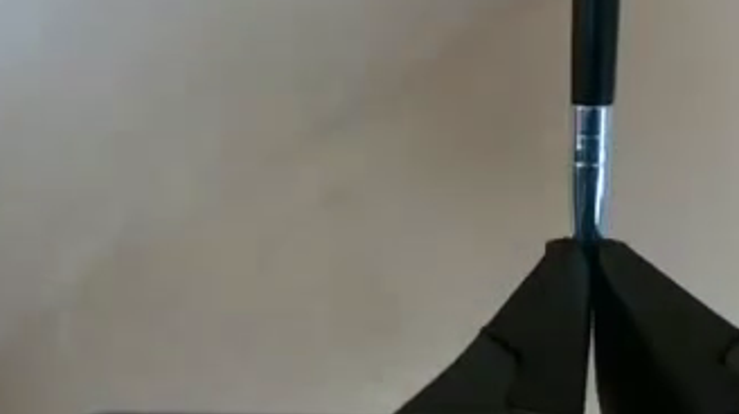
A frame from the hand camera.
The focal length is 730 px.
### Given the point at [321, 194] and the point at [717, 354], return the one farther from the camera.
the point at [321, 194]

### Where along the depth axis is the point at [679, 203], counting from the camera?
12.5 centimetres

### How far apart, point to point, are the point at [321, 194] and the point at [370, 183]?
0.9 centimetres

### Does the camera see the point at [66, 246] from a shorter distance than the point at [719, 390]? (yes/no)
no

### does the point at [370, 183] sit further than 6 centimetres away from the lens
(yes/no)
yes

